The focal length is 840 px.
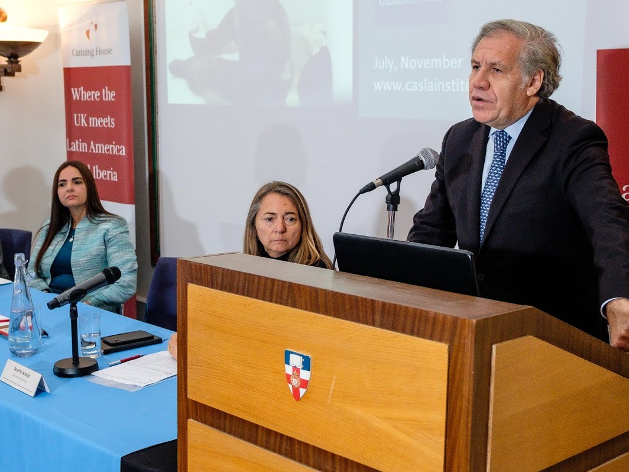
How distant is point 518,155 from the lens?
216cm

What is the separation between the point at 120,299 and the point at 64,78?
9.60ft

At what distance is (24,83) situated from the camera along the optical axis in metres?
6.28

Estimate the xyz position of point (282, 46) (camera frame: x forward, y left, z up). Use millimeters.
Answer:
(4708, 174, 1051)

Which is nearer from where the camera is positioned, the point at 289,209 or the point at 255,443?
the point at 255,443

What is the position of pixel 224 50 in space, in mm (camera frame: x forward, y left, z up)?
(5055, 534, 1101)

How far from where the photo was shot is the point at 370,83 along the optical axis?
4.24 meters

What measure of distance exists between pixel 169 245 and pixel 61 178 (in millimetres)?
1757

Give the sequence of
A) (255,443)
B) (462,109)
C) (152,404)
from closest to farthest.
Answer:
1. (255,443)
2. (152,404)
3. (462,109)

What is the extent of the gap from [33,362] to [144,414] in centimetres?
61

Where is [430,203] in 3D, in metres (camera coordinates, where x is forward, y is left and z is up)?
(2.43, -0.34, 0.09)

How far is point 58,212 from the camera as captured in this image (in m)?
4.07

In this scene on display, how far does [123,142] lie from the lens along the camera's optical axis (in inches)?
220

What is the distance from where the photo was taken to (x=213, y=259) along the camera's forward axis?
154 centimetres

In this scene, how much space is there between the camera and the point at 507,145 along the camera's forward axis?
2239 mm

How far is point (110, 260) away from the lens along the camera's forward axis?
3.98 meters

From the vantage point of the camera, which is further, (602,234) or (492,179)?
(492,179)

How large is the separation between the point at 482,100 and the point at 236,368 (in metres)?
1.09

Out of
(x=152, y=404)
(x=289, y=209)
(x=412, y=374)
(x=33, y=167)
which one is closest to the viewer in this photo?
(x=412, y=374)

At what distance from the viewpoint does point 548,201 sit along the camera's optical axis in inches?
83.2

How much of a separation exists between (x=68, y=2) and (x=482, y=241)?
4963mm

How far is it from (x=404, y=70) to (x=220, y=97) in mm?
1472

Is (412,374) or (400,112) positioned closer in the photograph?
(412,374)
